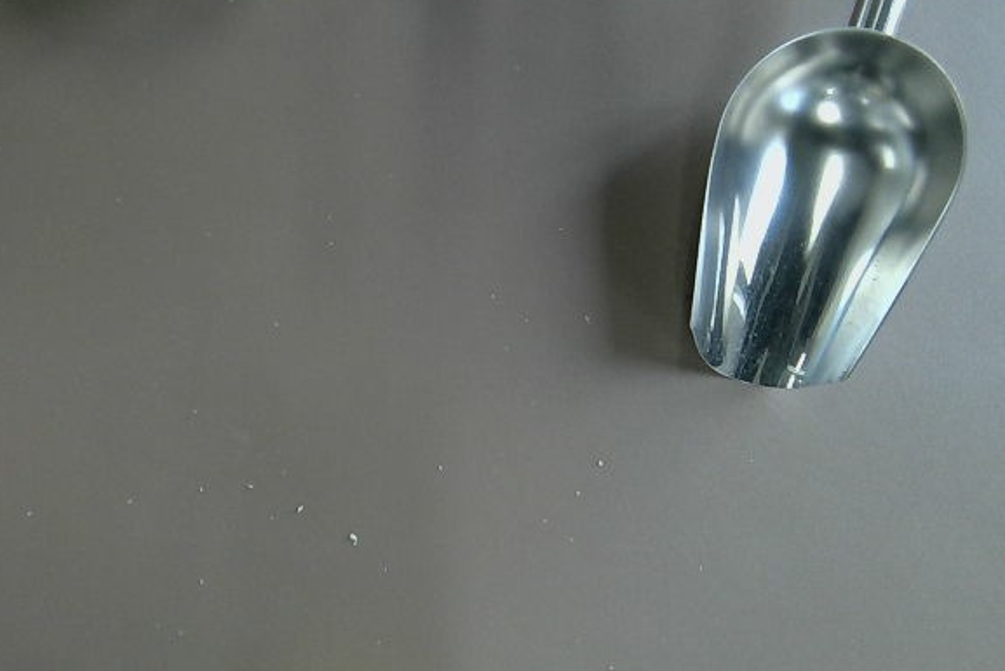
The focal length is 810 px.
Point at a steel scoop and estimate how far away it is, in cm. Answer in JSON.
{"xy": [836, 161], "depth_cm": 33.5}
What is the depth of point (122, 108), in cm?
37.8
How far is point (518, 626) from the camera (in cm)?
34.7
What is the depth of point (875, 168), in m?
0.329
